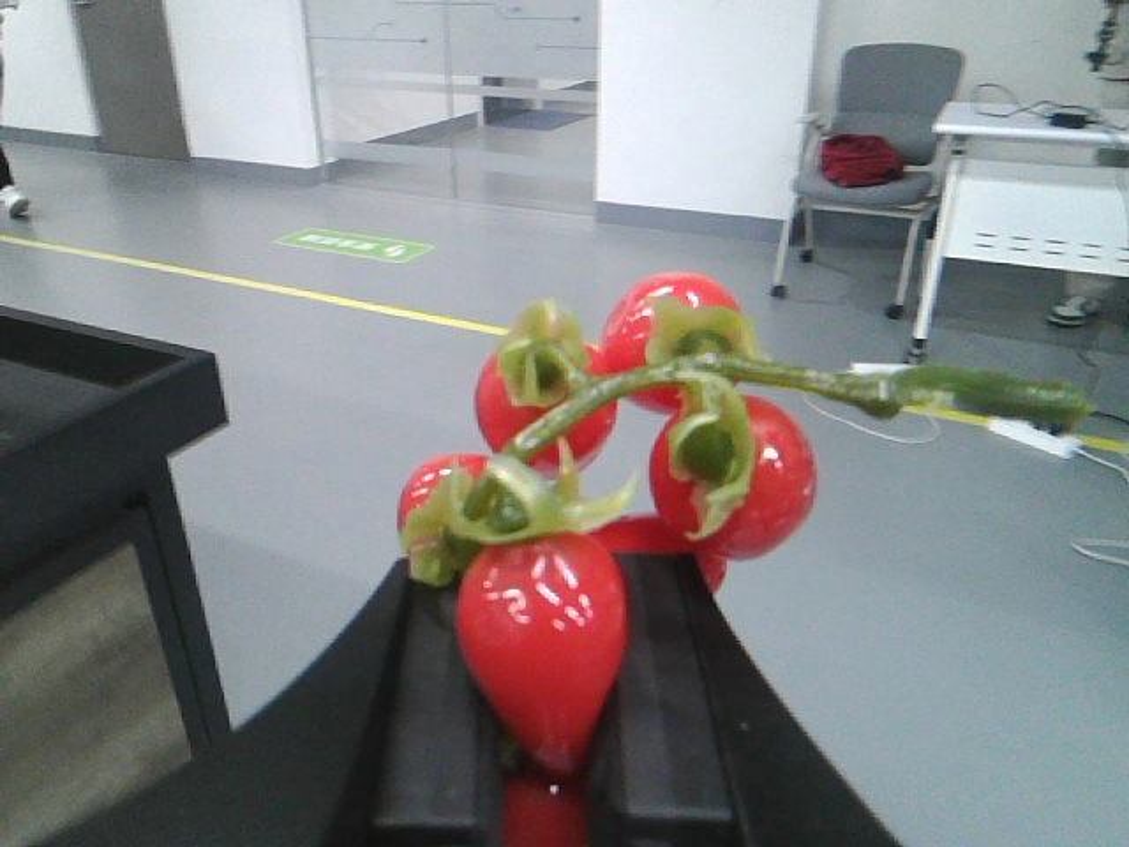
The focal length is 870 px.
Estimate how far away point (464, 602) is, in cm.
8.9
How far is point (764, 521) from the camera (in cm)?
10.5
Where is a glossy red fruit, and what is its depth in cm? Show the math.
Location: (542, 604)
Endpoints: (542, 539), (542, 766)
Size in the image = 766 - 539 = 227 px
Actual size ≈ 2.2 cm
Depth = focal length * actual size / size in the image = 870 * 2.2 / 227 = 8.4 cm
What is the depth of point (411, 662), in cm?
9.0
